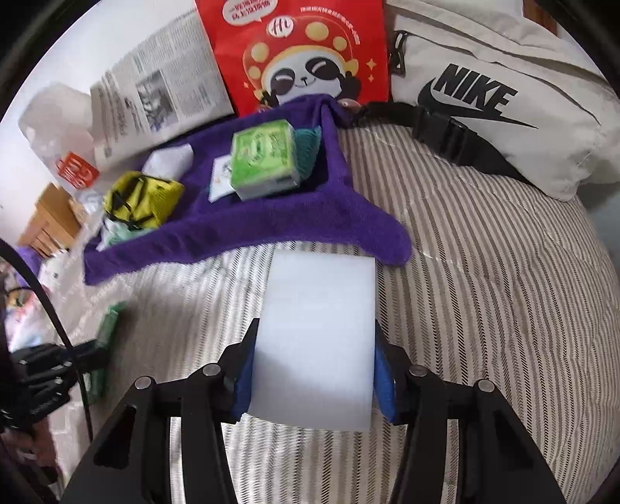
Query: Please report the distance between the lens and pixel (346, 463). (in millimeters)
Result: 97 mm.
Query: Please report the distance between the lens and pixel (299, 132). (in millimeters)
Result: 229 mm.
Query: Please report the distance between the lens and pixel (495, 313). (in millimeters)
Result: 124 mm.
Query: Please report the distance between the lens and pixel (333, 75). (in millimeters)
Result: 238 mm.
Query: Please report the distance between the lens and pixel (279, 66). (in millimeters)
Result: 230 mm.
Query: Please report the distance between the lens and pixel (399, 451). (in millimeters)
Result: 95 mm.
